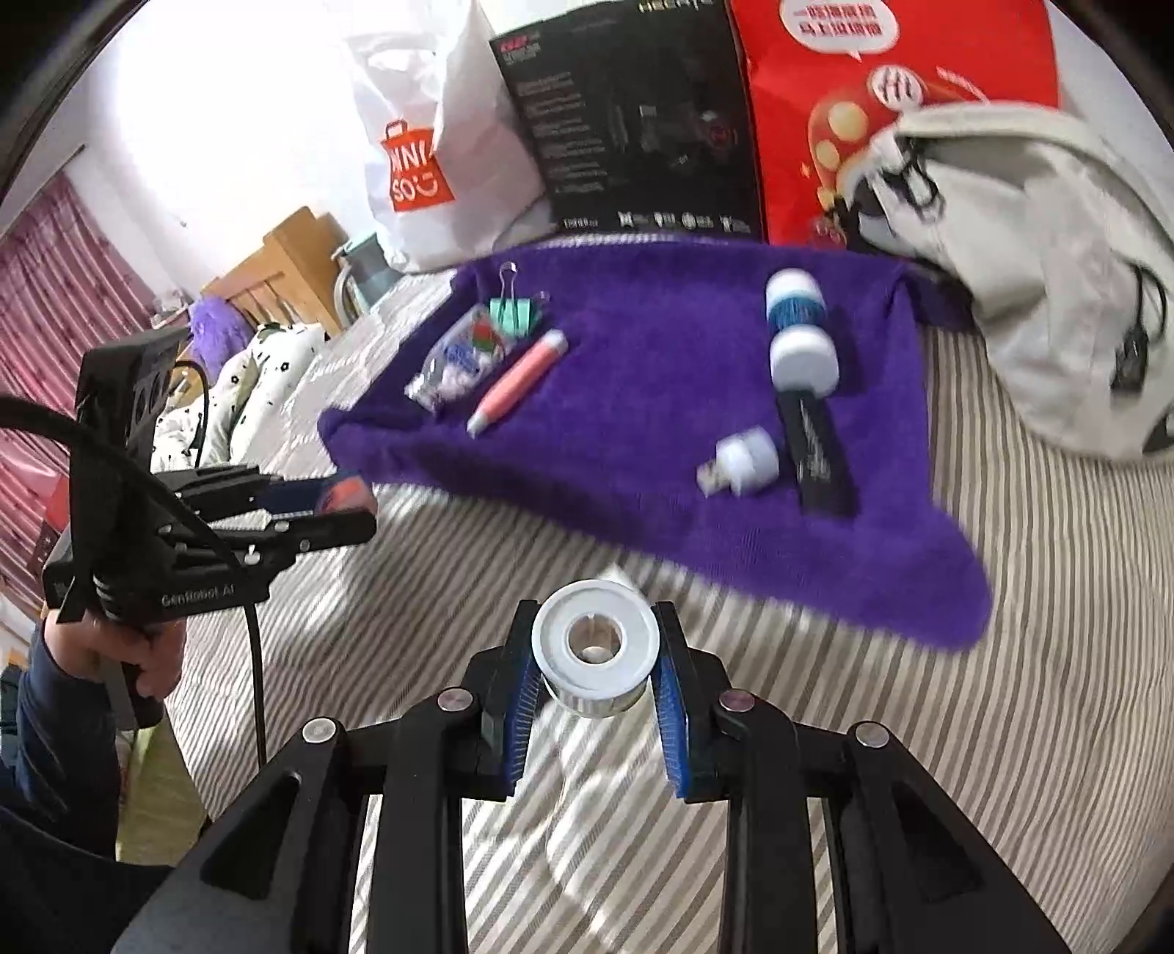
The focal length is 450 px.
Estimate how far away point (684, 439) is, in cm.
22.3
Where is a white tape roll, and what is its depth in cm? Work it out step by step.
Position in the image: (596, 637)
Edges: (542, 672), (655, 620)
Apparent size = sqrt((655 - 542)**2 + (672 - 620)**2) = 124 px
Real size ~ 2.7 cm
Distance = focal length * real size / apparent size = 450 * 2.7 / 124 = 9.8 cm
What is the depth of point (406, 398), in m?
0.297
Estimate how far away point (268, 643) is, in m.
0.230
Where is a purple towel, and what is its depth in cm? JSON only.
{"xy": [662, 372], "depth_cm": 25.4}
